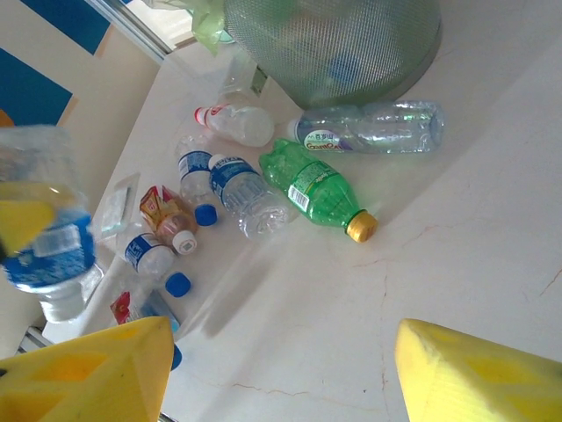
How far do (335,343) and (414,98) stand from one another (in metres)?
0.287

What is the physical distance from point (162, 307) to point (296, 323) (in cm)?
21.1

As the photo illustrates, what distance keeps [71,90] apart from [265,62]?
59.0cm

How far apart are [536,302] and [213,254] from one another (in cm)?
36.6

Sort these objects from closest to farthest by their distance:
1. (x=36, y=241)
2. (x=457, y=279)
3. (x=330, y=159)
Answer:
(x=36, y=241) → (x=457, y=279) → (x=330, y=159)

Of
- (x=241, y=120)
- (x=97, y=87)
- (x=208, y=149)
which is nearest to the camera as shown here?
(x=241, y=120)

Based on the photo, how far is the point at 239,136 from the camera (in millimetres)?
488

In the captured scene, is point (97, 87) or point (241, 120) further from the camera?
point (97, 87)

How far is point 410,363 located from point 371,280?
26.7cm

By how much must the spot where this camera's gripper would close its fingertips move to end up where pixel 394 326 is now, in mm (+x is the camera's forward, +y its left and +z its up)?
(220, -104, -72)

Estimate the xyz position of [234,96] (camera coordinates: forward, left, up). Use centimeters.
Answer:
(53.6, 6.9, 17.8)

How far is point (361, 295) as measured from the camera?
1.124 feet

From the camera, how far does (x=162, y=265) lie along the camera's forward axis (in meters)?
0.491

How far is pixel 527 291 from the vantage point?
268 mm

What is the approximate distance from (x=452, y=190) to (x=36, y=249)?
0.356 m

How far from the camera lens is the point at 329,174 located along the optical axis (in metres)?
0.364

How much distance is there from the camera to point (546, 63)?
330 mm

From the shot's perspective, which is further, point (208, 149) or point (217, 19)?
point (208, 149)

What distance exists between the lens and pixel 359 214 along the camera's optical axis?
0.347m

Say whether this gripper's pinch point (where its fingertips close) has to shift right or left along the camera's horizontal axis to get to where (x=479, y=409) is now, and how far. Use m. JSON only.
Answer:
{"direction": "right", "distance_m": 0.032}

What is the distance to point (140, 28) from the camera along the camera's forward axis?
85.5 centimetres

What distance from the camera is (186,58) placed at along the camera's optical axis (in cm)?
80.6

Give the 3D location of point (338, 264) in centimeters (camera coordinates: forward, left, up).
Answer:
(37.0, -6.3, -5.7)

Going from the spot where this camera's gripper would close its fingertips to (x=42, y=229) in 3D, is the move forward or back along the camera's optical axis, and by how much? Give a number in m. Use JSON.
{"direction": "forward", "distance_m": 0.147}

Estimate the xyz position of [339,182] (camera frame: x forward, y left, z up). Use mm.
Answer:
(361, -63, 30)

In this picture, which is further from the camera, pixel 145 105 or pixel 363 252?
pixel 145 105

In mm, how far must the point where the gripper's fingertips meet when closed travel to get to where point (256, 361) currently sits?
316
